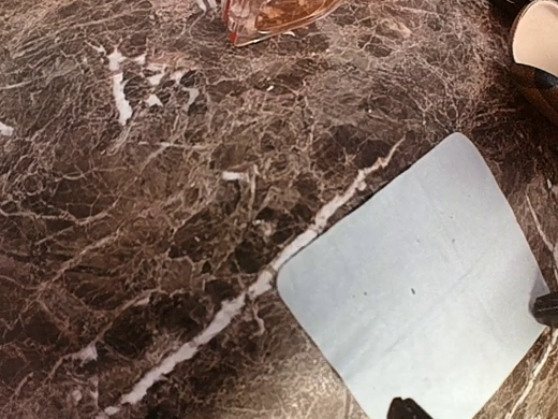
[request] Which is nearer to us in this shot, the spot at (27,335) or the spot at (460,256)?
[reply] the spot at (27,335)
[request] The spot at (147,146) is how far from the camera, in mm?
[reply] 146 millimetres
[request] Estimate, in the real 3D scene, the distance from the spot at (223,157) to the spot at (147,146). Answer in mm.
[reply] 33 millimetres
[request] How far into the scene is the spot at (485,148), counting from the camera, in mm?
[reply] 191 millimetres
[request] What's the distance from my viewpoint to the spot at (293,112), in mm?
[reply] 165 millimetres
